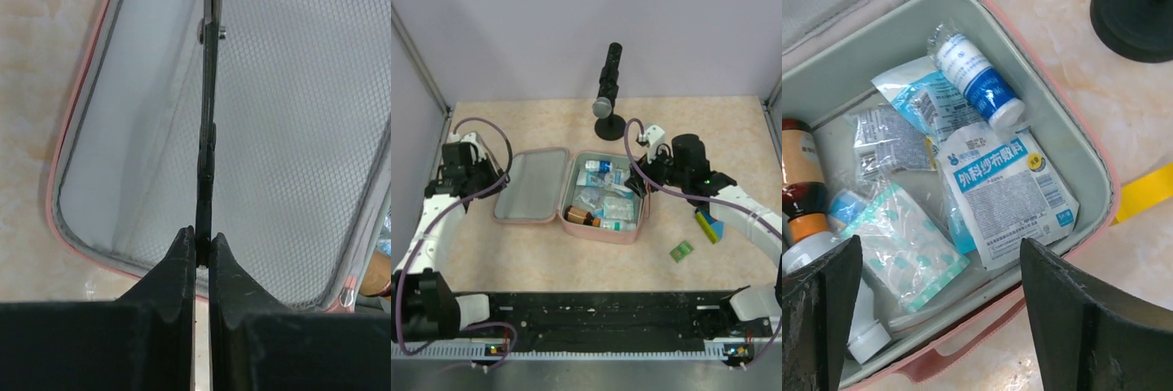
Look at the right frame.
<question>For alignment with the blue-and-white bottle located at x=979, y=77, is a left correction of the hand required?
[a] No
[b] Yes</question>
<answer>a</answer>
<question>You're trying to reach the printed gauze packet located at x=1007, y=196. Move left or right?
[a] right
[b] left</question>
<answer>a</answer>
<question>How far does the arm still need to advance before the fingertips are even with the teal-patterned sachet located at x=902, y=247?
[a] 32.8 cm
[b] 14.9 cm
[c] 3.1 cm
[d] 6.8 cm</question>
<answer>d</answer>
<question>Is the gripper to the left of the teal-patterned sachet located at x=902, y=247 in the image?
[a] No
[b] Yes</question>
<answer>a</answer>
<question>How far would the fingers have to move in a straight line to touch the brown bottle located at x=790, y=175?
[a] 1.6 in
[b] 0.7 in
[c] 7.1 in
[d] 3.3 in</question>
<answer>c</answer>
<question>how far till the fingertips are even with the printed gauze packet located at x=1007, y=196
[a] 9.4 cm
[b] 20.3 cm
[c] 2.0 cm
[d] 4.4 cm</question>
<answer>a</answer>
